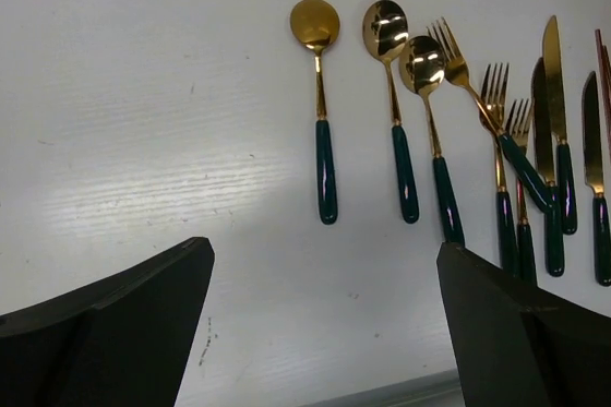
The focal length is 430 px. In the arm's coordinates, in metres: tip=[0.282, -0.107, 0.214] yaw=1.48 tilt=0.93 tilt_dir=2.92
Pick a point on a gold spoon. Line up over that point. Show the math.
Gold spoon: at (421, 59)
Going straight down, the gripper lands at: (289, 230)
Offset right in the picture: about 0.104 m
Offset up in the picture: about 0.140 m
Picture right, in the arm's axes = (cos(yaw), sin(yaw)) = (cos(1.48), sin(1.48)) = (0.091, 0.996)
Picture up, in the arm's axes = (-sin(yaw), cos(yaw)) = (-0.996, 0.091)
Move = offset right * picture right + offset up * picture up = 0.104 * (0.091, 0.996) + 0.140 * (-0.996, 0.091) = (-0.130, 0.116) m
New position = tip + move = (0.282, -0.107) + (-0.130, 0.116) = (0.152, 0.009) m
Distance to move = sqrt((-0.130)^2 + 0.116^2) = 0.174 m
Lined up before moving (within 0.02 m)? 0.174 >= 0.02, so no
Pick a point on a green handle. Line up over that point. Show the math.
Green handle: at (405, 170)
Going straight down, the gripper lands at: (289, 230)
Offset right in the picture: about 0.094 m
Offset up in the picture: about 0.050 m
Picture right, in the arm's axes = (cos(yaw), sin(yaw)) = (cos(1.48), sin(1.48)) = (0.091, 0.996)
Picture up, in the arm's axes = (-sin(yaw), cos(yaw)) = (-0.996, 0.091)
Move = offset right * picture right + offset up * picture up = 0.094 * (0.091, 0.996) + 0.050 * (-0.996, 0.091) = (-0.041, 0.098) m
New position = tip + move = (0.282, -0.107) + (-0.041, 0.098) = (0.241, -0.009) m
Distance to move = sqrt((-0.041)^2 + 0.098^2) = 0.106 m
Lined up before moving (within 0.02 m)? 0.106 >= 0.02, so no
